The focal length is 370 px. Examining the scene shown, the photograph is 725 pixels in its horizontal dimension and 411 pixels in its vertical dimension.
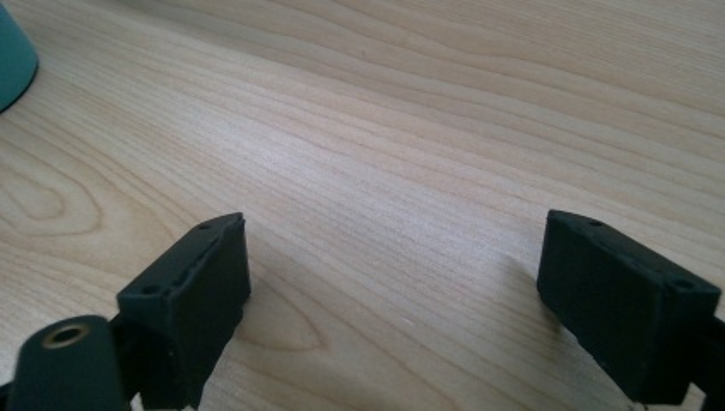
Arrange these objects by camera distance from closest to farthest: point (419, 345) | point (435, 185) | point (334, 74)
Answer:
point (419, 345)
point (435, 185)
point (334, 74)

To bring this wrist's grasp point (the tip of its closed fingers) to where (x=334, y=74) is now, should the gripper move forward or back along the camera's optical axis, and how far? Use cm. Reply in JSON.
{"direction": "forward", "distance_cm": 3.3}

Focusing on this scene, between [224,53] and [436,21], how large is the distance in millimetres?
91

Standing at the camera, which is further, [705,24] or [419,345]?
[705,24]

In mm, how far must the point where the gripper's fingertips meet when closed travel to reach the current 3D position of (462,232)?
22

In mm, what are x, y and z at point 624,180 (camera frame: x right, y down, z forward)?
(87, -8, 122)

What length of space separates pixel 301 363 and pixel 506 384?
0.170 feet

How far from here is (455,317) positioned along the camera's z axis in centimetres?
10.1

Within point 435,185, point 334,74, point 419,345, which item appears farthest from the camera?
point 334,74

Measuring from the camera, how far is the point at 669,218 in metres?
0.12

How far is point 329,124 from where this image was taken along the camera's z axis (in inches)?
5.24

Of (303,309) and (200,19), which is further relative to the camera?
(200,19)

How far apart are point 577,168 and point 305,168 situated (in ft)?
0.30

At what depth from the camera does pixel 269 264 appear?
0.11m

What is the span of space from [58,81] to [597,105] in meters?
0.21

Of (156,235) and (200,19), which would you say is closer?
(156,235)

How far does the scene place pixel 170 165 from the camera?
12.4 cm

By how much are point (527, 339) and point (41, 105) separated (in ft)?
0.60

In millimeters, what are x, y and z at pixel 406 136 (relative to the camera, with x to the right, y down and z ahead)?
(16, -24, 130)

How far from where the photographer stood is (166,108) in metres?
0.14

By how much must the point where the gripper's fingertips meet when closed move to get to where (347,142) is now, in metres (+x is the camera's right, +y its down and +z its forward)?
(-0.014, -0.028, 0.017)

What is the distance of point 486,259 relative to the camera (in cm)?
10.9

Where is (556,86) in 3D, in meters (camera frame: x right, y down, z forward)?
(0.075, -0.046, 0.142)

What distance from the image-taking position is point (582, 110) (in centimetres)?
13.7

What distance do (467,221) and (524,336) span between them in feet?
0.12

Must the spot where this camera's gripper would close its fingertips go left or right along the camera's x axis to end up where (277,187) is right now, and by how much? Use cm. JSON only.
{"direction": "left", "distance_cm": 3.6}

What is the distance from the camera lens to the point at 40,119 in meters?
0.13
